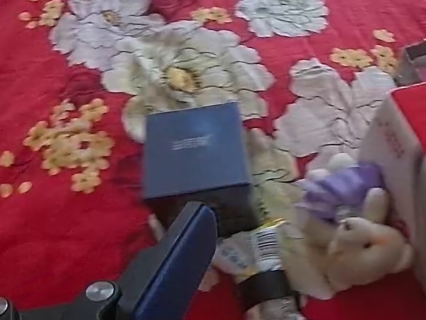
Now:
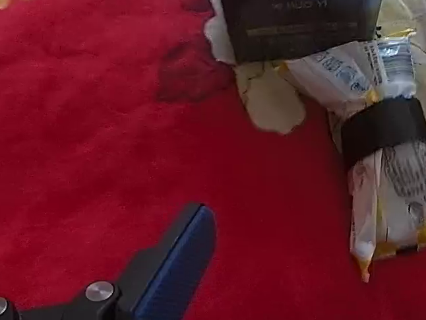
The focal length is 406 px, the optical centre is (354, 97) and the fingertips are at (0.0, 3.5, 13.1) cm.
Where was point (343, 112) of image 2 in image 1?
[236, 279]
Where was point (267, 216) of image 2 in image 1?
out of view
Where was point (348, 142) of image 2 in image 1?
[244, 296]
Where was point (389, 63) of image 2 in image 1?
[262, 247]
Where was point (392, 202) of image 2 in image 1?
out of view
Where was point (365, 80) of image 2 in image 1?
[246, 261]
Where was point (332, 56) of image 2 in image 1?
[226, 245]
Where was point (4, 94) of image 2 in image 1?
[21, 264]
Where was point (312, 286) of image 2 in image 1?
out of view
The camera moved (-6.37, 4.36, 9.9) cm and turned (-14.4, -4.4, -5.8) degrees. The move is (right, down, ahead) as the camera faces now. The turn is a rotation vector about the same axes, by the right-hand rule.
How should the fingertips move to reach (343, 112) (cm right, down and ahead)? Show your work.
In image 1: (236, 279)
Lens distortion: too large to triangulate
Depth ≈ 17.4 cm
Right of the camera = (x - centre x) × depth / focal length = (343 - 354) × 17.4 / 406 = -0.5 cm
Down from the camera = (y - centre y) × depth / focal length = (112 - 97) × 17.4 / 406 = 0.6 cm
From the fingertips = (right, down, depth) - fingertips = (-0.5, 0.6, 17.4) - (0.0, 3.5, 13.1) = (-0.5, -2.9, 4.3) cm
Would closing now pinch that exact spot? no
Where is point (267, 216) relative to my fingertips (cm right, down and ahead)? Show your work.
In image 1: out of view, so can't triangulate
Depth ≈ 16.8 cm
Right of the camera ≈ -3.8 cm
Down from the camera ≈ 5.2 cm
From the fingertips = (right, down, depth) - fingertips = (-3.8, 5.2, 16.8) - (0.0, 3.5, 13.1) = (-3.8, 1.7, 3.7) cm
Would closing now pinch that exact spot? no
